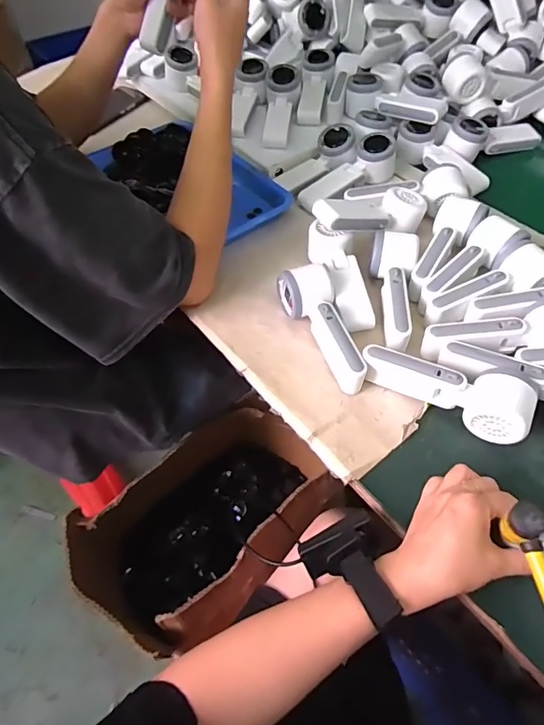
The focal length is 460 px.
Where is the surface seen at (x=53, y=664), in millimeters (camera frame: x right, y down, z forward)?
(-455, 631, 955)

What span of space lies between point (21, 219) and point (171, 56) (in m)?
0.610

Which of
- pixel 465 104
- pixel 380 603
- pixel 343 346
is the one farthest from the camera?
pixel 465 104

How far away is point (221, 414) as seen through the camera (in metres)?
0.816

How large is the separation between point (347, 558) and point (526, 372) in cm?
25.2

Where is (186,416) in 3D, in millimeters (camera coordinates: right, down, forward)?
(-136, 86, 729)

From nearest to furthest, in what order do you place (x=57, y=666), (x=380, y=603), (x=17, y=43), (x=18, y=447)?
(x=380, y=603), (x=18, y=447), (x=57, y=666), (x=17, y=43)

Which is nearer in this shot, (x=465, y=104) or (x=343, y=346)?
(x=343, y=346)

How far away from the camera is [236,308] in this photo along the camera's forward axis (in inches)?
22.64

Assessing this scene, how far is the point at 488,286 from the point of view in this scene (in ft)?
1.725

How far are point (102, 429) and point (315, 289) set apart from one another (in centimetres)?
37.8

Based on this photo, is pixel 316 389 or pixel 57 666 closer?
pixel 316 389

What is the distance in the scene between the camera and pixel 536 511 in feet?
1.011

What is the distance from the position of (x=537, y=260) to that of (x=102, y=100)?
2.170 feet

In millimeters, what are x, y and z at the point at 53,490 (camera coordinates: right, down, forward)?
(-567, 334, 1191)

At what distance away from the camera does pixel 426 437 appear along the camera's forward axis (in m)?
0.464

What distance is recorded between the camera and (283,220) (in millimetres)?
683

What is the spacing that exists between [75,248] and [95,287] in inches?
1.98

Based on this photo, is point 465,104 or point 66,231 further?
point 465,104

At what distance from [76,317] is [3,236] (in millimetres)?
108

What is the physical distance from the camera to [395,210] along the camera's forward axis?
0.601 meters

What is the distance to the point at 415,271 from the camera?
1.800 feet

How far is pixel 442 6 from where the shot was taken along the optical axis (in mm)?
848
